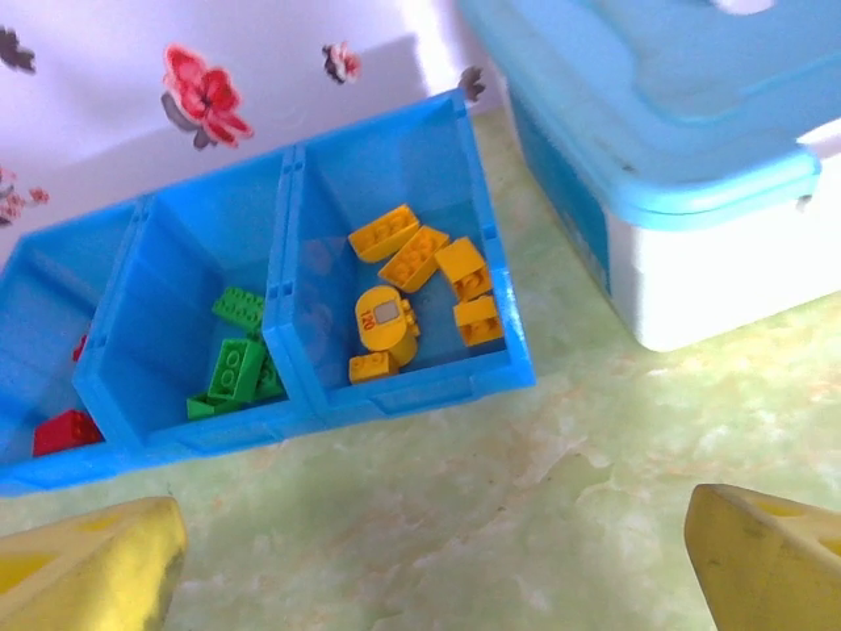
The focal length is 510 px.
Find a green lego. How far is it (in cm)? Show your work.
Location: (238, 305)
Opposite edges: (233, 324), (251, 293)
Size in the image = √((251 - 233)² + (324 - 293)²) = 36 px
Physical size ≈ 3.3 cm
Distance = focal length × physical size / size in the image = 510 × 3.3 / 36 = 46.8 cm
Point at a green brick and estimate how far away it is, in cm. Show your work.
Location: (238, 367)
Opposite edges: (229, 398), (245, 340)
Size in the image = √((245 - 229)² + (398 - 340)²) = 60 px
Physical size ≈ 4.9 cm
Distance = focal length × physical size / size in the image = 510 × 4.9 / 60 = 41.6 cm
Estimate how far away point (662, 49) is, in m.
0.269
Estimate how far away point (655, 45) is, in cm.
27.2
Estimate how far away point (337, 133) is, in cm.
43.6
